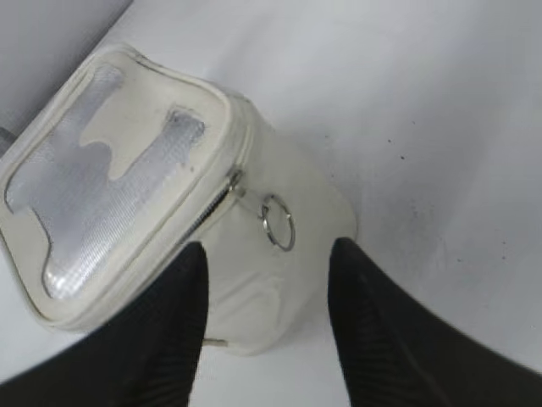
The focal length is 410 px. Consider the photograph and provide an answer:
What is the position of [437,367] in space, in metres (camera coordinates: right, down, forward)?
(0.025, 0.027, 0.063)

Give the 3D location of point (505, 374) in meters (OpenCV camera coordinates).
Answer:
(0.034, 0.027, 0.061)

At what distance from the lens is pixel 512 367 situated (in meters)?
0.063

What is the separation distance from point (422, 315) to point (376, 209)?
17.1 cm

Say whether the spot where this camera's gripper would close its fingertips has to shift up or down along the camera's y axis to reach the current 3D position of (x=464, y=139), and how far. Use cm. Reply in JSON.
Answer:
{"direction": "up", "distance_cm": 5.4}

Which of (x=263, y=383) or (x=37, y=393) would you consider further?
(x=263, y=383)

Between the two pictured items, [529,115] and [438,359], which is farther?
[529,115]

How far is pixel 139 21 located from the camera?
1.710 feet

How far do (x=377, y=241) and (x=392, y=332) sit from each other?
0.554ft

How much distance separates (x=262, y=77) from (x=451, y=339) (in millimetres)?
312

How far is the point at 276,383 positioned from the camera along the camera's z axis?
22.0cm

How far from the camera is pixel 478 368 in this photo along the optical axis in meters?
0.063

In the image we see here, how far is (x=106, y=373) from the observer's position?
0.063 m

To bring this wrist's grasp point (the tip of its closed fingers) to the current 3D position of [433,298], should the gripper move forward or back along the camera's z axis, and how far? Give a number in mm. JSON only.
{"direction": "forward", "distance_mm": 89}

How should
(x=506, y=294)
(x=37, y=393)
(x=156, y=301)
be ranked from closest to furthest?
(x=37, y=393) < (x=156, y=301) < (x=506, y=294)

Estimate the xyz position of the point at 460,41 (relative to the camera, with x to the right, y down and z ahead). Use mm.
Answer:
(123, -96, 275)

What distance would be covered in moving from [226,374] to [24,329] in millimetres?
202

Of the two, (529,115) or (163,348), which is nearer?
(163,348)

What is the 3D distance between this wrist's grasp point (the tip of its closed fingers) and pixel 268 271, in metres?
0.105

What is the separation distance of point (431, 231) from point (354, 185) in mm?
56

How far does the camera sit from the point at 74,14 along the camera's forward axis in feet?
1.978

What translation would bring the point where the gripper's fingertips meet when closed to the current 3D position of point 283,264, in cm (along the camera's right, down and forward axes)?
(0.7, 1.6, 10.7)

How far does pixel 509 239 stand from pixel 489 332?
4.7 cm

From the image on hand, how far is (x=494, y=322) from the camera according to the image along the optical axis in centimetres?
19.3

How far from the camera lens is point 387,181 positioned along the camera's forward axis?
25.3cm

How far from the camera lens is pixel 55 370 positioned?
0.064 metres

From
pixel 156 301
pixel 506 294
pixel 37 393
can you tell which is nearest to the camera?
pixel 37 393
